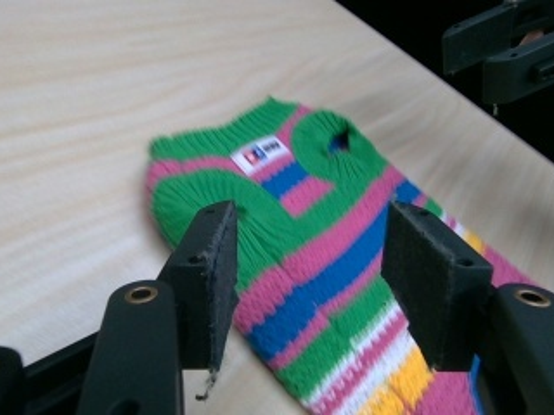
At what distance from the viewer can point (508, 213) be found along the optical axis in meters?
0.289

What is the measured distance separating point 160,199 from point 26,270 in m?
0.057

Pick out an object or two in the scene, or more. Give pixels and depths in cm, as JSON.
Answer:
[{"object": "white label", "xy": [258, 153], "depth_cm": 21.5}]

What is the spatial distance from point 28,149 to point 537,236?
0.335 meters

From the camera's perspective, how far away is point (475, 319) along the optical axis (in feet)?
0.235

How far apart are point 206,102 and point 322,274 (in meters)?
0.133

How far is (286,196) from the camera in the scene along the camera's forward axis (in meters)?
0.201

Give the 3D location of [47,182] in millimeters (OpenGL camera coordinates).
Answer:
(-100, 11, -163)

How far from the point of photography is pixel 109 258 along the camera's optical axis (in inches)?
5.99

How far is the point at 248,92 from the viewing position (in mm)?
263

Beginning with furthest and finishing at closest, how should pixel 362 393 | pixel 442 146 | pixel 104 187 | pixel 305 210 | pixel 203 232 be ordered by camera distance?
pixel 442 146 → pixel 305 210 → pixel 104 187 → pixel 362 393 → pixel 203 232

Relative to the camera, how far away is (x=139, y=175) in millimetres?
184

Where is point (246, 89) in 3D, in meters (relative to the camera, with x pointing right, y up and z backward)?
(-0.022, 0.084, -0.265)

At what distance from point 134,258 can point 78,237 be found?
24 millimetres

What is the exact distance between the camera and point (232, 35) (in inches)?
12.07

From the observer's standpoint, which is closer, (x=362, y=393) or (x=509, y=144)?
(x=362, y=393)

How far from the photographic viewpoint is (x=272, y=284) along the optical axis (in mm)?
163

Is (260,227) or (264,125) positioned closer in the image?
(260,227)
